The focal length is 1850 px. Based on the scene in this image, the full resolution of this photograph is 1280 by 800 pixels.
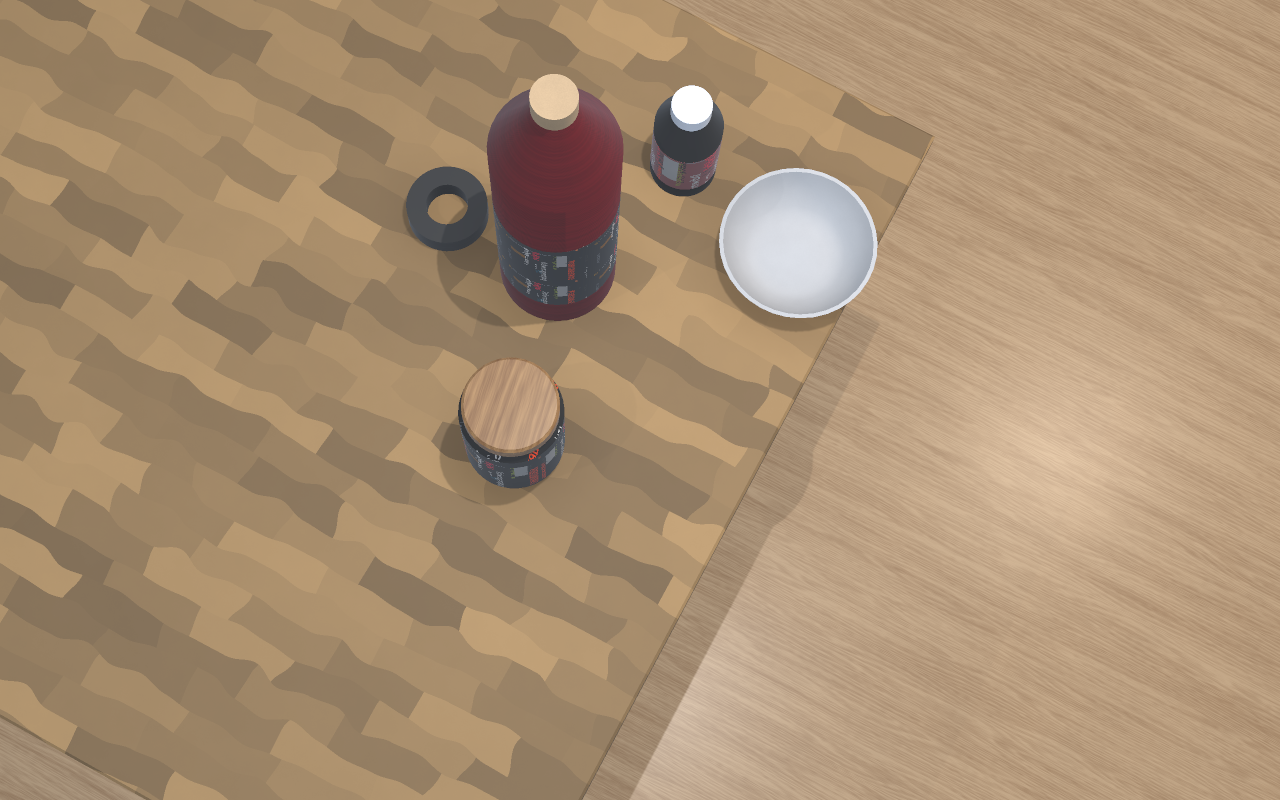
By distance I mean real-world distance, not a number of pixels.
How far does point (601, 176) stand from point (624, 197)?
0.844ft

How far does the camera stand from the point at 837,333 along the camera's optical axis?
2201 mm

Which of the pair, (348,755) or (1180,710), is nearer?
(348,755)

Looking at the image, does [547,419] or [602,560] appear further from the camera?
[602,560]

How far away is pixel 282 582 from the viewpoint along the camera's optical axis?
134.3cm

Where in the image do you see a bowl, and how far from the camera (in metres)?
(798, 243), 1.420 metres

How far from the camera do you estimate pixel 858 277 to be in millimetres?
1394

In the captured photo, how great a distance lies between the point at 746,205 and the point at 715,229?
33 millimetres

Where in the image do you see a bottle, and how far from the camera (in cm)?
(686,142), 134.4 cm

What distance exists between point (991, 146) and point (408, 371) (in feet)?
3.640

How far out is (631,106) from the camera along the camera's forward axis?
144.9cm

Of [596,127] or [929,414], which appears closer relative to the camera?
[596,127]

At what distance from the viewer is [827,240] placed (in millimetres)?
1422

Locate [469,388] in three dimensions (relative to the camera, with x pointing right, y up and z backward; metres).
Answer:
(-0.117, 0.008, -1.273)

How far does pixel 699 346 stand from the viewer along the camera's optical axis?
140.0 centimetres

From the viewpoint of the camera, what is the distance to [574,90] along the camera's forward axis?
43.85 inches

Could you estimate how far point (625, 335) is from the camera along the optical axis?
1400 mm

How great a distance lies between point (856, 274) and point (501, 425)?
1.021ft

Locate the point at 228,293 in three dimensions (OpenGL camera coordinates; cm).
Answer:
(-31.1, 8.1, -139.8)
